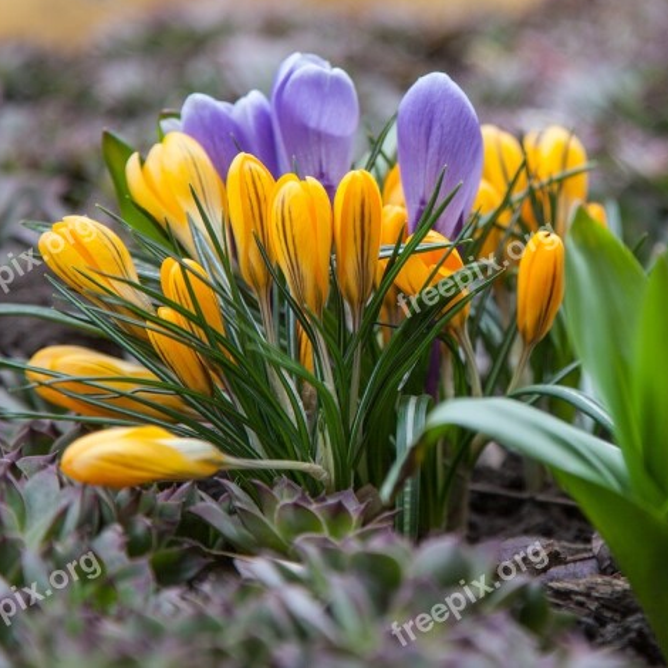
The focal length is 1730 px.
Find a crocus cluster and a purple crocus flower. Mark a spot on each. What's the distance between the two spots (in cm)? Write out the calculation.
Crocus cluster: at (296, 246), depth ~ 35.7 cm
Purple crocus flower: at (439, 151), depth ~ 38.6 cm
Gap across the image ~ 3.6 cm
Depth gap = 38.6 - 35.7 = 2.9 cm
Straight-line distance = sqrt(gap across the image**2 + depth gap**2) = sqrt(3.6**2 + 2.9**2) = 4.6 cm
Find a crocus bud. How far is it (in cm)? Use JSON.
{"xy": [138, 458], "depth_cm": 33.8}
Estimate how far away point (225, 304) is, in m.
0.383
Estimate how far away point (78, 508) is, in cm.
35.2
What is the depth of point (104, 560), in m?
0.342
